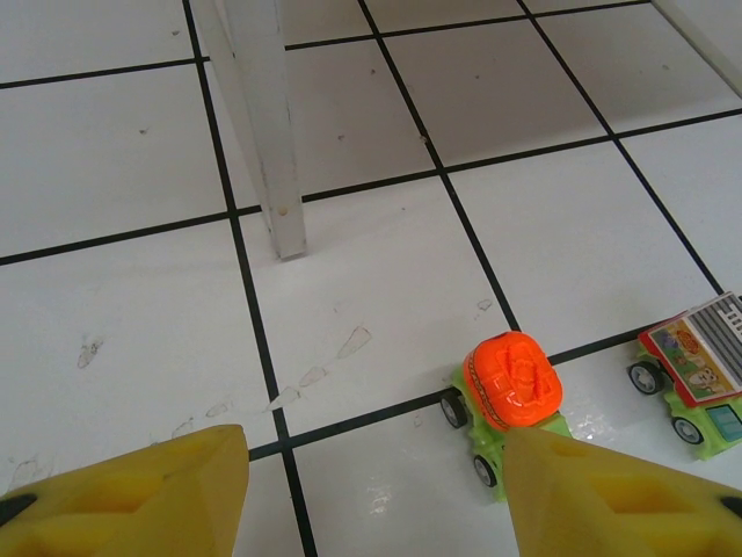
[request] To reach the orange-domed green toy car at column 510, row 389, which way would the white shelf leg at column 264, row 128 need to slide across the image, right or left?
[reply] Right
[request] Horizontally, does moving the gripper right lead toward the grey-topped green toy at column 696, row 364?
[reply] Yes
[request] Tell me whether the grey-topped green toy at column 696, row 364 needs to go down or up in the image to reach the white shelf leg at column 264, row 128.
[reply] Up
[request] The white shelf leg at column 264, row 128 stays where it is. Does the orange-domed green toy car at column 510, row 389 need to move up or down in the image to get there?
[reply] Up
